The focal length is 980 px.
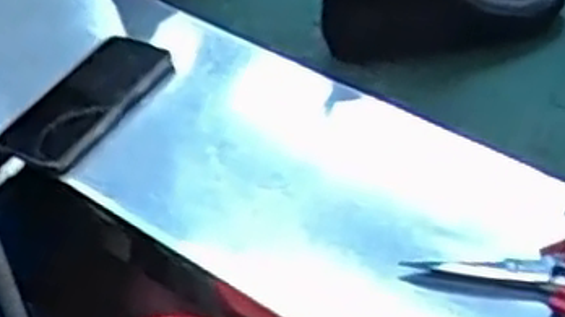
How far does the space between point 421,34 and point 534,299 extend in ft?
1.117

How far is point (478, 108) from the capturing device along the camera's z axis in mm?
901

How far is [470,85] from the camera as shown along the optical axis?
91.5cm

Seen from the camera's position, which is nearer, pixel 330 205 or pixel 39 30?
pixel 330 205

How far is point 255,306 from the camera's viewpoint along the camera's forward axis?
0.738 meters

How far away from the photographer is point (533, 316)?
2.217ft

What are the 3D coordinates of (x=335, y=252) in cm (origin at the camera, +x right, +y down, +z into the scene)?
(4.0, 7.1, 74.4)

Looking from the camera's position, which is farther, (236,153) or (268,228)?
(236,153)

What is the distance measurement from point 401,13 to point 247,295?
0.336 m

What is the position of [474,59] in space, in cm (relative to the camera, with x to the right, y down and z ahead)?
(18.3, -9.4, 92.4)

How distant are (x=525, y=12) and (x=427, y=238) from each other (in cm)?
31.8

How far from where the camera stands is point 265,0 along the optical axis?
107.5 centimetres

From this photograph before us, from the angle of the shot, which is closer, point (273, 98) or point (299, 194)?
point (299, 194)

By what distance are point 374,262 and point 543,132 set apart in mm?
218

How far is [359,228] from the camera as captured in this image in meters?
0.763

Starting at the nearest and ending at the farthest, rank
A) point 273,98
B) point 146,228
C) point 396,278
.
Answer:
point 396,278 → point 146,228 → point 273,98

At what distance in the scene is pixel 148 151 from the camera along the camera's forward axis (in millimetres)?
857

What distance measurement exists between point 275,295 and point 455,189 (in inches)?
6.76

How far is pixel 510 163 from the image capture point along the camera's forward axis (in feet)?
2.538

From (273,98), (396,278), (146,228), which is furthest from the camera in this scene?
(273,98)

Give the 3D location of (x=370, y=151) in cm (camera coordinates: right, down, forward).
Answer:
(7.4, -0.5, 81.6)

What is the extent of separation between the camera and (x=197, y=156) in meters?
0.848

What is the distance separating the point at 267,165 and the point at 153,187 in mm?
95
